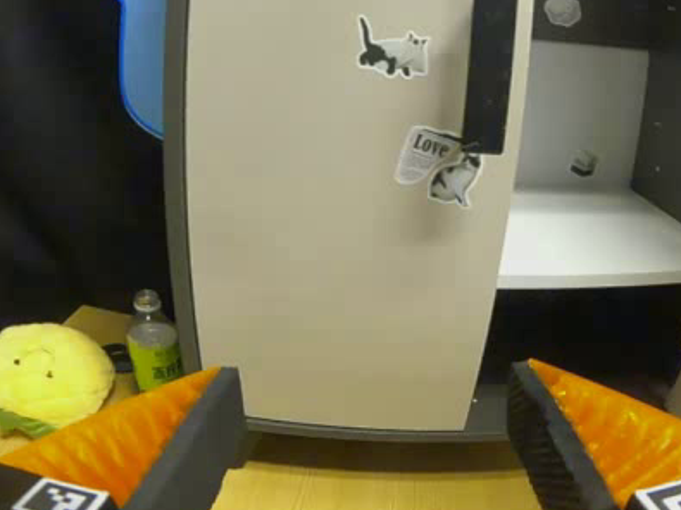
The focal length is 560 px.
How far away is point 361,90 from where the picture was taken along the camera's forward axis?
369 millimetres

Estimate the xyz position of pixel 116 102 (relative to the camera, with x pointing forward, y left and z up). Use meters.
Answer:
(0.751, 0.342, 0.242)

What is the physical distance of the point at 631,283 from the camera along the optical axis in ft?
1.509

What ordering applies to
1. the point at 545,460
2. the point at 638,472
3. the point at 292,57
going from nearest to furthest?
the point at 638,472 → the point at 545,460 → the point at 292,57

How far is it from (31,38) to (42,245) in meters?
0.398

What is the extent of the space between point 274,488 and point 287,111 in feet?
1.572

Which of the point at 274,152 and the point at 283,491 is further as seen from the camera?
the point at 283,491

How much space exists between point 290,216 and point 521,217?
317 mm

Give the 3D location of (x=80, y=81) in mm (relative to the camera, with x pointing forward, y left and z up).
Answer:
(735, 403, 274)

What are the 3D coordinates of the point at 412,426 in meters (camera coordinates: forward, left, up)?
(0.526, -0.067, -0.198)

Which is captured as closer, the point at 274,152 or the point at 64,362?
the point at 274,152

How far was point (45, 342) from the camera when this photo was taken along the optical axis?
2.098ft

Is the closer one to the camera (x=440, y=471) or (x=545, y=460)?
(x=545, y=460)

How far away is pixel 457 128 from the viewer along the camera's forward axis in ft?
1.231

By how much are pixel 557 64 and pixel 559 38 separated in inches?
1.46

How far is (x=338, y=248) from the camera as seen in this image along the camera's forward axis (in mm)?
431

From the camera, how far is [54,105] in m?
0.752

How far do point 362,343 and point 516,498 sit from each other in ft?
1.078

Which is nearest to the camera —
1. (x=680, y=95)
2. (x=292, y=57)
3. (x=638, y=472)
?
(x=638, y=472)

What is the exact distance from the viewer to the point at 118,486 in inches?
3.95

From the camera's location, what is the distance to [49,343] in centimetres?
64.2

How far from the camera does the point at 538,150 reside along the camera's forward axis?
652 mm

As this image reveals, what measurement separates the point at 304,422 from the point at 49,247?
0.601m
